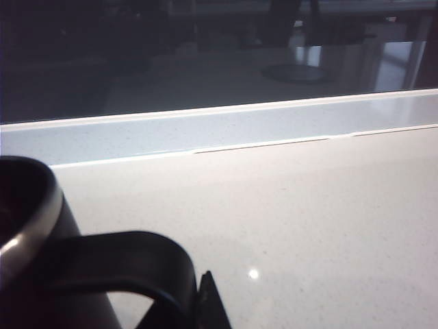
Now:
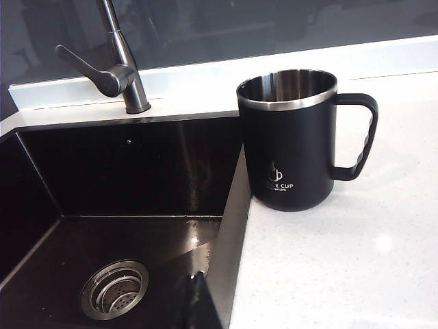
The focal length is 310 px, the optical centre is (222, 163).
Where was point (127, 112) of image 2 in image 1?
out of view
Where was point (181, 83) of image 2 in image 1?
out of view
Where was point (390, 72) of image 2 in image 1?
[243, 144]
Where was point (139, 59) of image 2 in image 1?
out of view
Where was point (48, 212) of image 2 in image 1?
out of view
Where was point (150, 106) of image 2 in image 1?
out of view
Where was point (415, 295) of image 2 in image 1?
out of view
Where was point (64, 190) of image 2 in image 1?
out of view
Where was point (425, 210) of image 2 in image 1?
out of view
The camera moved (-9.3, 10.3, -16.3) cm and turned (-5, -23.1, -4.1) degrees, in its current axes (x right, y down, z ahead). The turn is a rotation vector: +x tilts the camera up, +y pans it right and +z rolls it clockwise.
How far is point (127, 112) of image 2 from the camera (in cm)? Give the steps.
Same point in image 1: out of view, so can't triangulate
Depth ~ 59.0 cm
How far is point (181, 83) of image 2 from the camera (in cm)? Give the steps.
Same point in image 1: out of view, so can't triangulate
Depth ~ 61.6 cm
